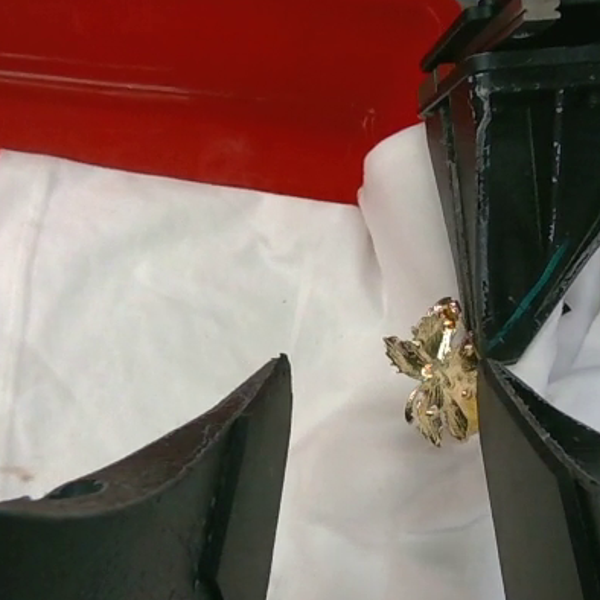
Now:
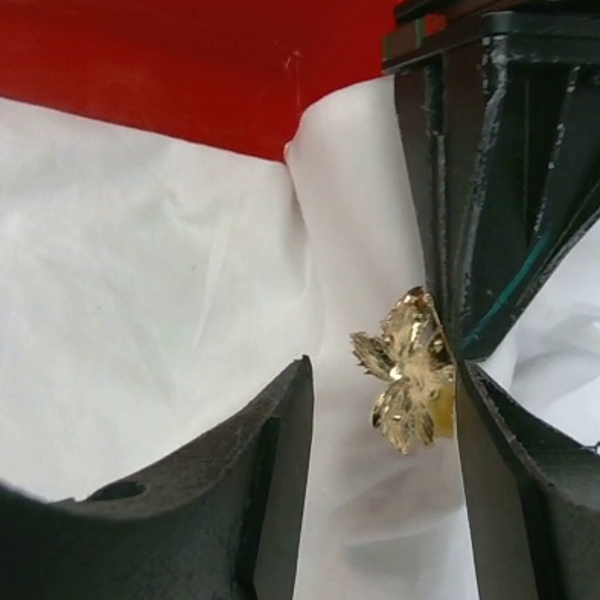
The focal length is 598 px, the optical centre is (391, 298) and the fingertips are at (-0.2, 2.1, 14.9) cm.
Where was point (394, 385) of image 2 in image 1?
[425, 383]
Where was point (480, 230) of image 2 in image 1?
[491, 242]
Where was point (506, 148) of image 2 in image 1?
[514, 169]
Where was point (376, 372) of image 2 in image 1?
[408, 371]
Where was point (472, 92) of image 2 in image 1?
[469, 123]
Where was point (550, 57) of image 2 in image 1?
[531, 84]
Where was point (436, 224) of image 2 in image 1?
[458, 241]
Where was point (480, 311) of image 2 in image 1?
[503, 316]
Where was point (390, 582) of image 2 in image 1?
[443, 574]
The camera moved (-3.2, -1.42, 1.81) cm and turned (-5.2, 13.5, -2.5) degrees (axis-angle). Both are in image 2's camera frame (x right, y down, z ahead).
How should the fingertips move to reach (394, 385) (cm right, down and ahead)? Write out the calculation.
In image 1: (425, 383)
Lens distortion: small
Corrected for the turn = (425, 383) rotated by (5.2, -13.5, 2.5) degrees = (281, 327)
Shift in x = 281 - 394 = -113 px
Pixels from centre = 281 - 391 = -110 px
Depth = (focal length * move right - pixels from centre * move ahead) / shift = (598 * (-3.2) - (-110) * 1.81) / (-113) = (-1913.6 - (-199.1)) / (-113) = -1714.5 / (-113) = 15.2 cm
Right of the camera = (x - centre x) * depth / focal length = (394 - 391) * 15.2 / 598 = 0.1 cm
Down from the camera = (y - centre y) * depth / focal length = (385 - 298) * 15.2 / 598 = 2.2 cm
From the fingertips = (right, down, depth) - fingertips = (0.1, 2.2, 15.2) - (-0.2, 2.1, 14.9) = (0.3, 0.1, 0.3) cm
Would the fingertips close on that exact spot? yes
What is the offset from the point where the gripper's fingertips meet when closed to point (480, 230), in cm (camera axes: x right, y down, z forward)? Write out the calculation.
In image 1: (491, 242)
Lens distortion: small
Corrected for the turn = (491, 242) rotated by (5.2, -13.5, 2.5) degrees = (353, 189)
Shift in x = 353 - 480 = -127 px
Pixels from centre = 353 - 391 = -38 px
Depth = (focal length * move right - pixels from centre * move ahead) / shift = (598 * (-3.2) - (-38) * 1.81) / (-127) = (-1913.6 - (-68.78)) / (-127) = -1844.82 / (-127) = 14.5 cm
Right of the camera = (x - centre x) * depth / focal length = (480 - 391) * 14.5 / 598 = 2.2 cm
Down from the camera = (y - centre y) * depth / focal length = (230 - 298) * 14.5 / 598 = -1.6 cm
From the fingertips = (right, down, depth) - fingertips = (2.2, -1.6, 14.5) - (-0.2, 2.1, 14.9) = (2.4, -3.7, -0.4) cm
Would the fingertips close on that exact spot? no
